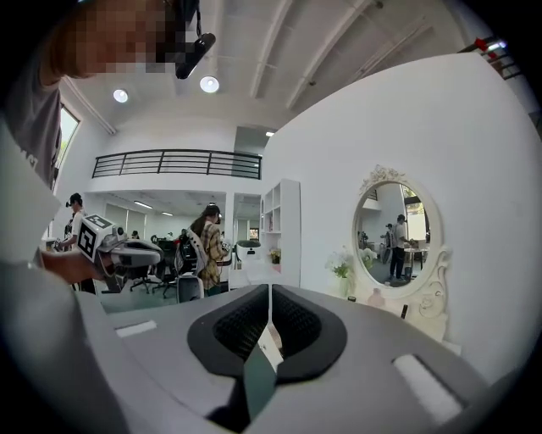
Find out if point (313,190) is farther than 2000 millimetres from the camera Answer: no
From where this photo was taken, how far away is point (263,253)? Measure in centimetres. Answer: 211.9 centimetres
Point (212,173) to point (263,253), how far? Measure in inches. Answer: 114.5 inches
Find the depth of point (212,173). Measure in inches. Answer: 138.0 inches
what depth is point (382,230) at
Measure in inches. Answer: 23.9 inches
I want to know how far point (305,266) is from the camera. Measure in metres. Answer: 1.273 metres
